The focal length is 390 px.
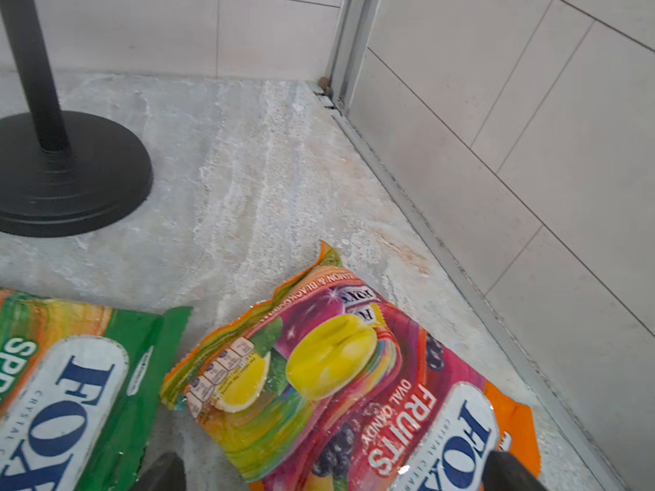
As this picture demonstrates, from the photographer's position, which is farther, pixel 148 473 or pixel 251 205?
pixel 251 205

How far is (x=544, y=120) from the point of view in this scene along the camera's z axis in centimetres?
27.3

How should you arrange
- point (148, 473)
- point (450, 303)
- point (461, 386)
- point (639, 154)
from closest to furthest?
point (148, 473)
point (461, 386)
point (639, 154)
point (450, 303)

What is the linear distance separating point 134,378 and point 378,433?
0.113m

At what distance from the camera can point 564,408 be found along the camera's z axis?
0.265 metres

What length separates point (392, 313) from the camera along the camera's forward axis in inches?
8.59

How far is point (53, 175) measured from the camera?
0.251 metres

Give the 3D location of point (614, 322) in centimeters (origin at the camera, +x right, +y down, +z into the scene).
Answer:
(19.0, 4.8, 25.4)

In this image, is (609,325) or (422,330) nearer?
(422,330)

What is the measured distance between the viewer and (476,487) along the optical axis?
170mm

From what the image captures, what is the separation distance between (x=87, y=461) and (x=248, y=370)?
68 mm

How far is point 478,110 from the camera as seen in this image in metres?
0.317

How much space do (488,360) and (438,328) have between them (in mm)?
39

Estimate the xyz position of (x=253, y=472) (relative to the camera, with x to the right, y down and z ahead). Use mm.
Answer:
(-31, 88, 160)

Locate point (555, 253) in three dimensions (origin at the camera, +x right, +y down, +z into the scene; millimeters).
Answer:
(166, 6, 280)

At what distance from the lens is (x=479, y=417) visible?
19.3cm

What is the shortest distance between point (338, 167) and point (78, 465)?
0.933 ft

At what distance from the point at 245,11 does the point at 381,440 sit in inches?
17.00

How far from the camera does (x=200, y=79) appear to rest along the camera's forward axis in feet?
1.343

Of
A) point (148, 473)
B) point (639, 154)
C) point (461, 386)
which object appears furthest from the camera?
point (639, 154)

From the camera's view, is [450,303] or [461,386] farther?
[450,303]

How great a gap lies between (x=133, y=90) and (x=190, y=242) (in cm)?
18.9

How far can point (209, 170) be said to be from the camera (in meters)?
0.316
